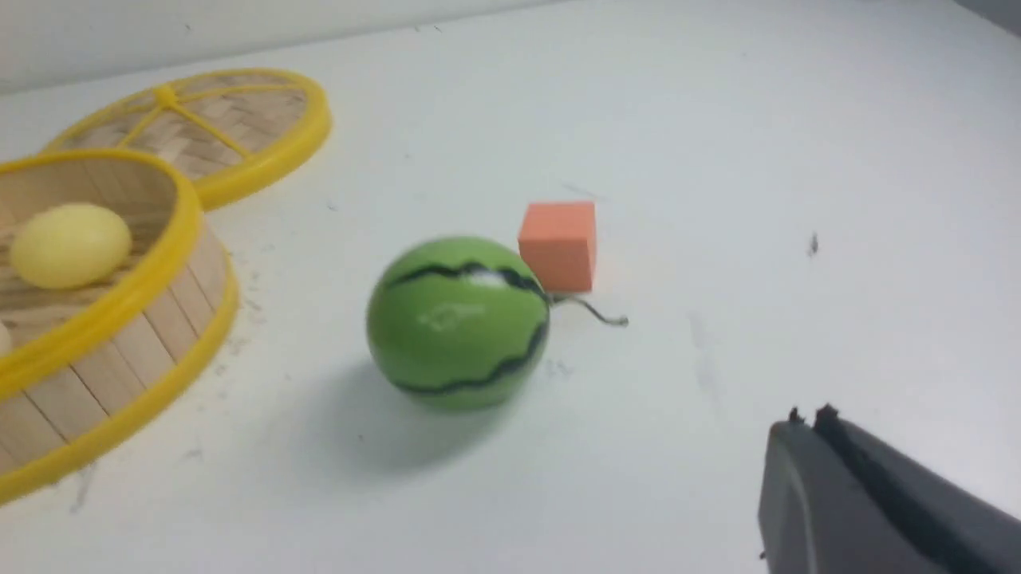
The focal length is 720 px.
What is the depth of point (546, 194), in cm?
44.6
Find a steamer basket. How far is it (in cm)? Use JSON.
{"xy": [118, 340], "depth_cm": 30.9}
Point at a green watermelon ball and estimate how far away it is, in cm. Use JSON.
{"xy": [459, 305], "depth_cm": 27.0}
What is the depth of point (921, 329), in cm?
31.6
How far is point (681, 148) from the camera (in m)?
0.467
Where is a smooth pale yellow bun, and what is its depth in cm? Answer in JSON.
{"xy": [72, 241], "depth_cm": 36.7}
